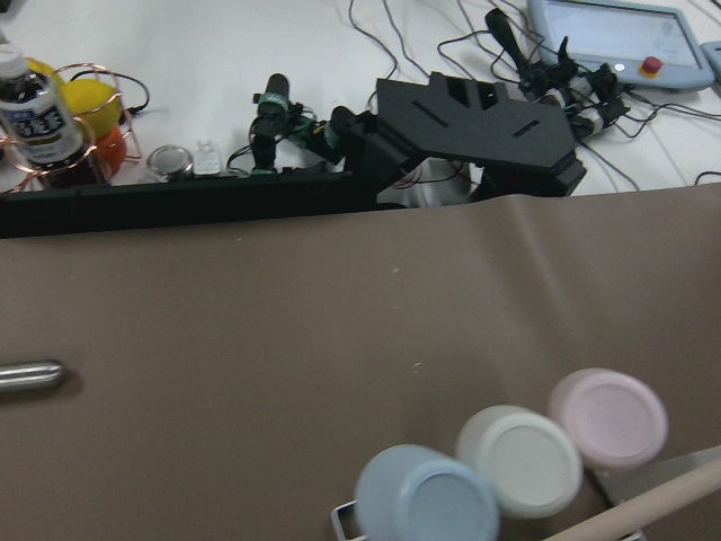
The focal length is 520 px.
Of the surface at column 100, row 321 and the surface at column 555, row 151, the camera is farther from the surface at column 555, row 151.
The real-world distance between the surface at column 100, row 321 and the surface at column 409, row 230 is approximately 32 cm.
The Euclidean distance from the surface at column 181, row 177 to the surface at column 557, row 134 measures 45 cm.
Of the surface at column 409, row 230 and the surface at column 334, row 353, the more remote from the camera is the surface at column 409, row 230.
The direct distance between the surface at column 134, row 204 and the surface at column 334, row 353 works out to 24 cm.
